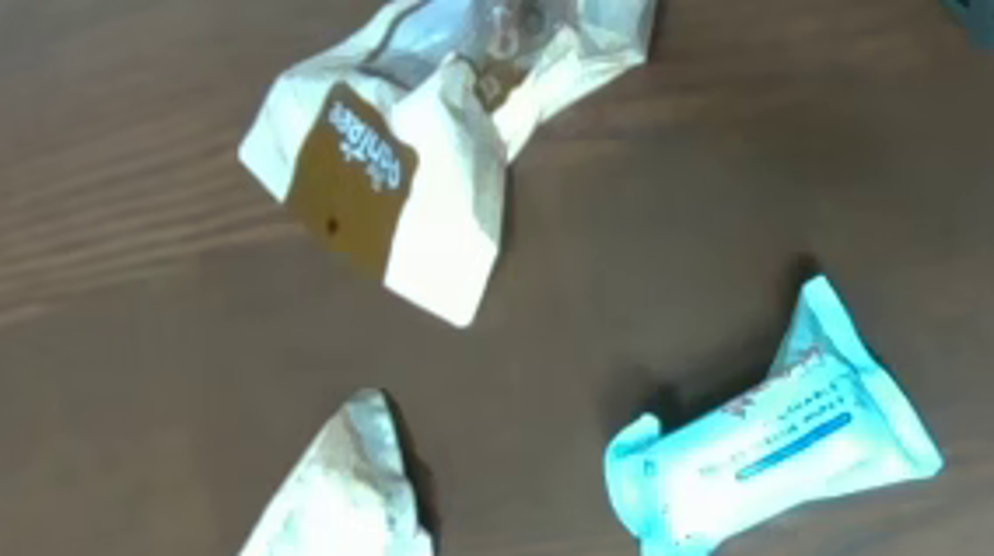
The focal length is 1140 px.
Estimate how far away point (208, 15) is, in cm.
55.6
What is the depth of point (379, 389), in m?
0.499
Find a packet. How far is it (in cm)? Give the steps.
Position in the image: (820, 435)
Edge pixels: (617, 510), (884, 371)
Span in the image = sqrt((884 - 617)^2 + (510 - 371)^2) = 301 px
True span ≈ 11.4 cm
Distance from the camera = focal length * true span / span in the image = 1140 * 11.4 / 301 = 43.2 cm
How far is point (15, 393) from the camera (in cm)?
53.8
